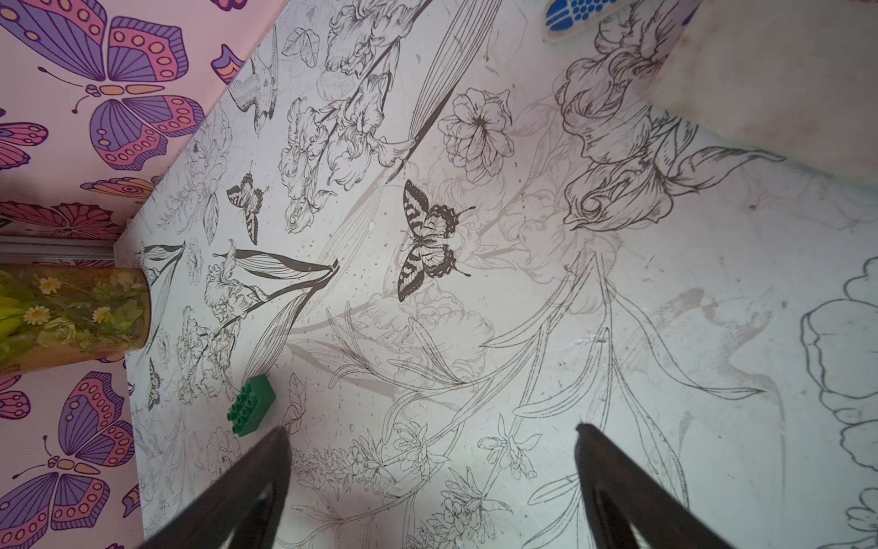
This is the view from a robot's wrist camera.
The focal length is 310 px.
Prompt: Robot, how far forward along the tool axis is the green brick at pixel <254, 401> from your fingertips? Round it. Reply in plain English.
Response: Only counting the approach direction, the green brick at pixel <254, 401> is forward of the fingertip plane by 18 centimeters.

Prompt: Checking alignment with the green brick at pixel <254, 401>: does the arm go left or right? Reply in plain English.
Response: Aligning the TCP with the green brick at pixel <254, 401> requires a shift to the left.

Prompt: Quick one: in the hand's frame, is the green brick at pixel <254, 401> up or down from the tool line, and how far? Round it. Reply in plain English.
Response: The gripper's vertical error to the green brick at pixel <254, 401>, expressed in its own frame, is 18 centimeters down.

